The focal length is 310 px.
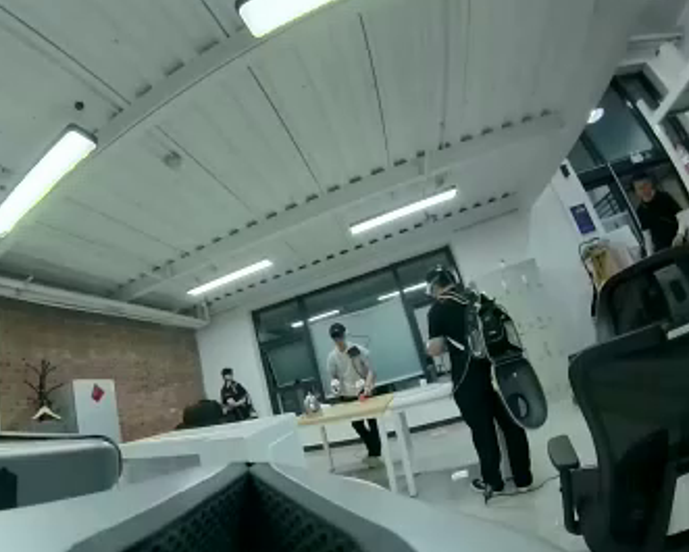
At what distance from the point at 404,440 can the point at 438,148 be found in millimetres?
2817

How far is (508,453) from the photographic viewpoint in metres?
1.97

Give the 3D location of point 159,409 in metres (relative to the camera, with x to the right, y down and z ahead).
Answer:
(-2.675, 1.969, 3.845)

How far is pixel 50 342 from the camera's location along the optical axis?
254.9 cm

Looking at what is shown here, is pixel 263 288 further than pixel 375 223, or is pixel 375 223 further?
pixel 263 288

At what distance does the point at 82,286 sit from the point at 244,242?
2.40 m

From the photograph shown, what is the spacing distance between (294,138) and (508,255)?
147.60 inches

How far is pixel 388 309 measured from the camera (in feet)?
17.14

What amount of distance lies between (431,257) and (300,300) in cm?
227.8

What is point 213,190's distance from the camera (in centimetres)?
274.4

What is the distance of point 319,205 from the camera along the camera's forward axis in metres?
3.43

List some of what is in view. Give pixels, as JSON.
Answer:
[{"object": "table", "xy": [377, 403]}, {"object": "backpack", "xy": [496, 328]}, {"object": "office chair", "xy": [656, 446]}]

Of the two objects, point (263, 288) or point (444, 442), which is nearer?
point (444, 442)

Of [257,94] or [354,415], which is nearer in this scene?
[257,94]

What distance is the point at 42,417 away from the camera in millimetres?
1813

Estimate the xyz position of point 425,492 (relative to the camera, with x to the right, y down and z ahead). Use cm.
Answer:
(75.9, 173.5, 231.2)

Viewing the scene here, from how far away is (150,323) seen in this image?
4.38 metres

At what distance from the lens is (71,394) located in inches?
83.03
